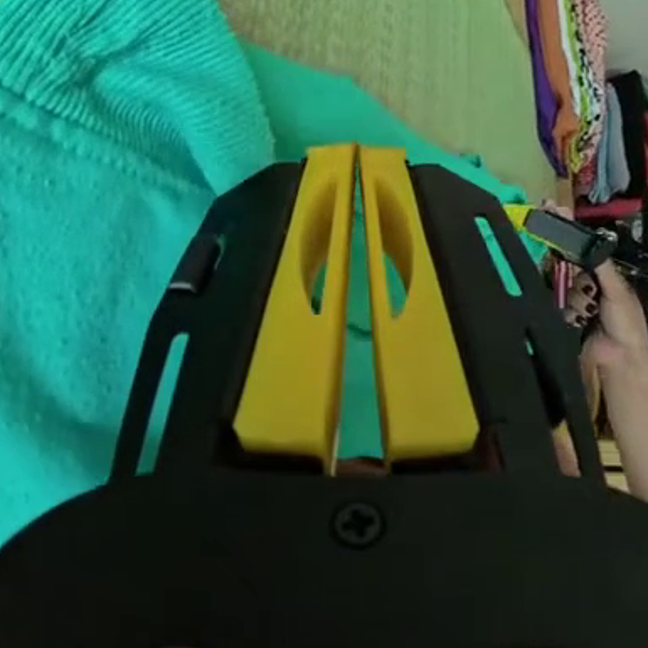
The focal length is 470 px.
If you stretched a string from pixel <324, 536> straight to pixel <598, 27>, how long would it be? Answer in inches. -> 48.7
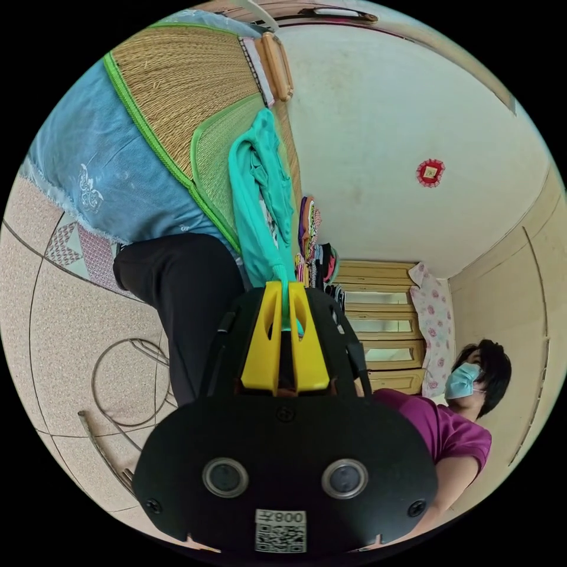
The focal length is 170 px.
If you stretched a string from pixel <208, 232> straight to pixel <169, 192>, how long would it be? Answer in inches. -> 5.2
